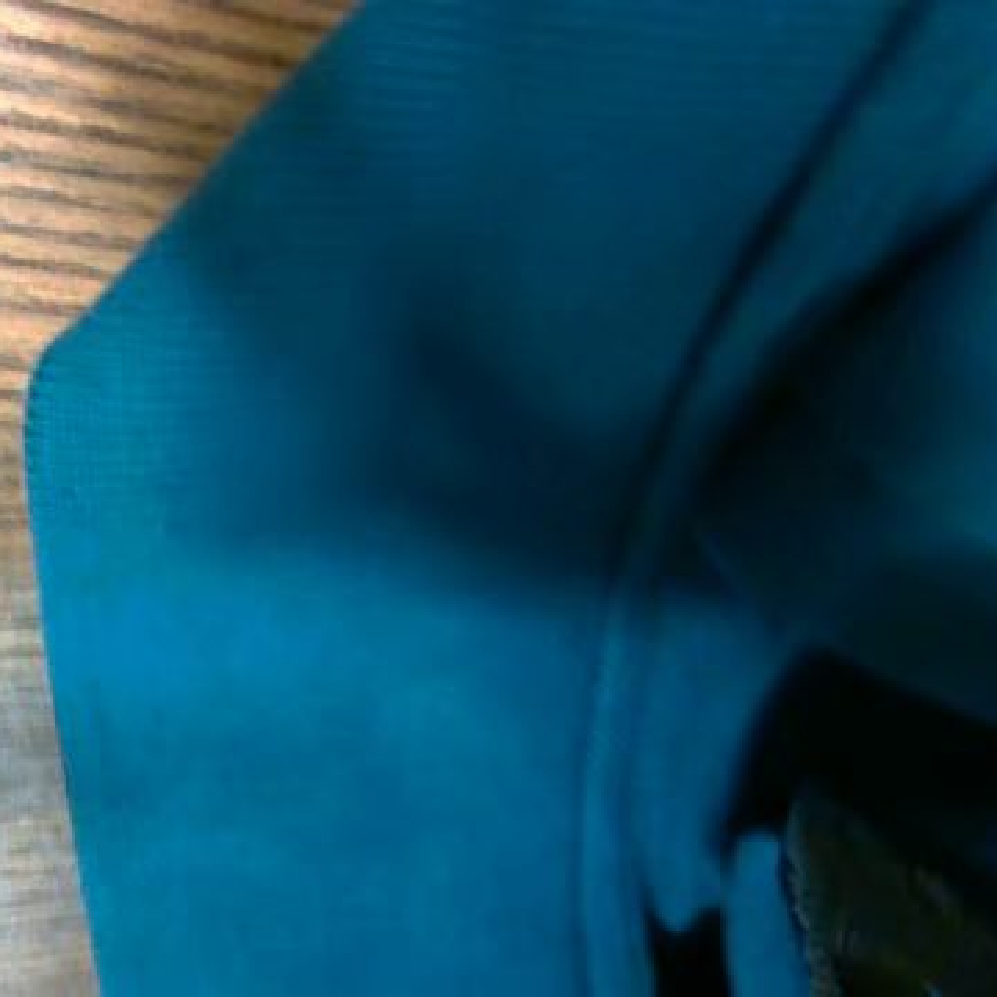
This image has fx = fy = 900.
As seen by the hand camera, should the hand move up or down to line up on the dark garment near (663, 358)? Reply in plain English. For the jaws to point directly at the dark garment near (663, 358), the camera frame direction is up.
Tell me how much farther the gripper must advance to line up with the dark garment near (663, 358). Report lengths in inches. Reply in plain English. The approach depth from the fingertips to the dark garment near (663, 358) is about 0.9 inches.
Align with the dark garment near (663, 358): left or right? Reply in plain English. The dark garment near (663, 358) lies to the gripper's right.
